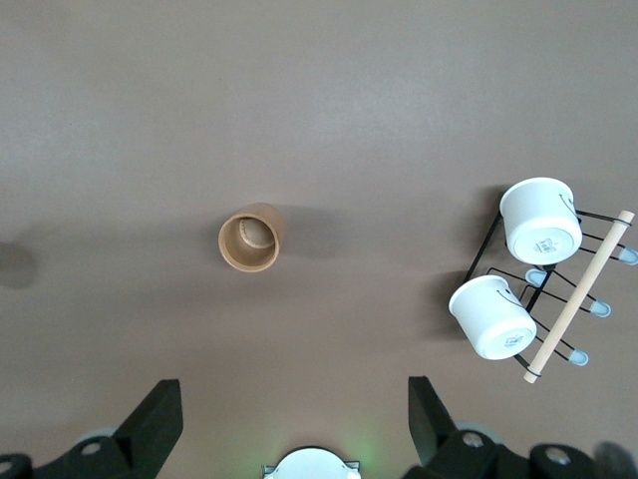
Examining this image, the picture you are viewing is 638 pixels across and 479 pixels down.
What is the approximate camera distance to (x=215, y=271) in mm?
651

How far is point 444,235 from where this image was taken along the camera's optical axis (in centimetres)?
64.1

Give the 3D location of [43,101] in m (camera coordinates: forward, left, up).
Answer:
(0.586, 0.427, 0.214)

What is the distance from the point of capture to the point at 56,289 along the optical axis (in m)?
0.655

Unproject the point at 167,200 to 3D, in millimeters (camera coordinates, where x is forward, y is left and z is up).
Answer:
(623, 249, 66)

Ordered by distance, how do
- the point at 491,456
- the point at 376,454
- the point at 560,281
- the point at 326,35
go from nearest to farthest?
the point at 491,456
the point at 326,35
the point at 560,281
the point at 376,454

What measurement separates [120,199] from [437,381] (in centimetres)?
63.4

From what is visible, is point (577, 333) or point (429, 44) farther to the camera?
point (577, 333)

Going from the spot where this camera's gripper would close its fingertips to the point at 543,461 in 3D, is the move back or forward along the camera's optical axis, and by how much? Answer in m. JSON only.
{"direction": "back", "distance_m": 0.071}

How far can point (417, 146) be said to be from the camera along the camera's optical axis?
608 millimetres

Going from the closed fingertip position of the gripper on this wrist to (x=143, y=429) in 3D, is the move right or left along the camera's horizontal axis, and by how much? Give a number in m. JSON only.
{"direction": "left", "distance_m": 0.044}

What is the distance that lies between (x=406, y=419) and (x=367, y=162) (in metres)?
0.480

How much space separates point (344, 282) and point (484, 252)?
0.240m

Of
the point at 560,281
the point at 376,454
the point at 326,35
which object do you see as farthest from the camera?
the point at 376,454

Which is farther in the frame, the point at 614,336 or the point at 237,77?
the point at 614,336

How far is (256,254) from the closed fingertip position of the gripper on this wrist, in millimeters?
454

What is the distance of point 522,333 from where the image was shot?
1.674 feet

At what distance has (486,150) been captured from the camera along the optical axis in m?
0.611

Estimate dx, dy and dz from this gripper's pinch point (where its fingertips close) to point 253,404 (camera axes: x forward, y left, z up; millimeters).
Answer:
(546, 114, -242)

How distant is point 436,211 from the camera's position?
632 mm

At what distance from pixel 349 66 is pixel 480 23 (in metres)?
0.205

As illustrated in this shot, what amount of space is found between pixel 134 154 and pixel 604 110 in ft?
2.436

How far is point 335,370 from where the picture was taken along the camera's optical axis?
0.696 m

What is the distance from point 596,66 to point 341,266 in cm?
50.0

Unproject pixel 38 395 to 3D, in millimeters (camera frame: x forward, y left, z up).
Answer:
(701, 520, -284)

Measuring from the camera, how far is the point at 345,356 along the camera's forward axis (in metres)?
0.689
